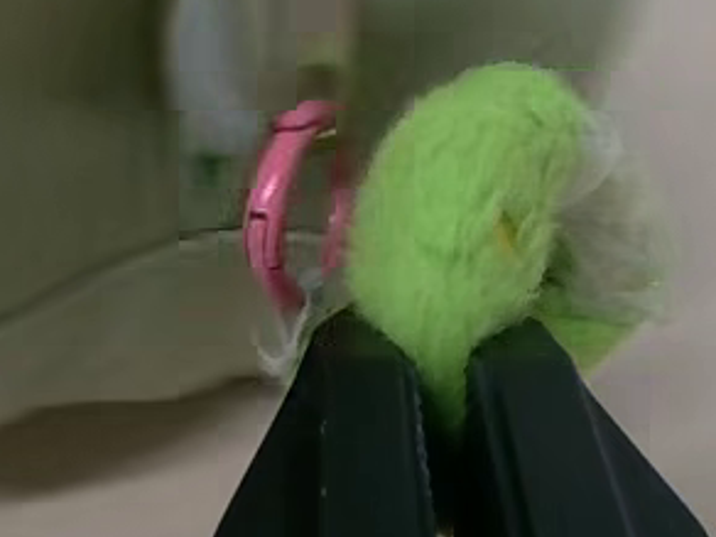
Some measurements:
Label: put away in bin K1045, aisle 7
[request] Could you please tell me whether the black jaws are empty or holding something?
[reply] Holding something
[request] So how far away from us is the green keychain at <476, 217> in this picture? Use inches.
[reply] 3.2 inches
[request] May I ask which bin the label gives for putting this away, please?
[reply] K1045
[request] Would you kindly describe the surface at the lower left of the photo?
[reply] A plain, pale surface
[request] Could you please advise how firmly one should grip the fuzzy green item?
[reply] Gently, as it looks soft
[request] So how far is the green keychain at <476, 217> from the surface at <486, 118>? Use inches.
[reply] 0.3 inches
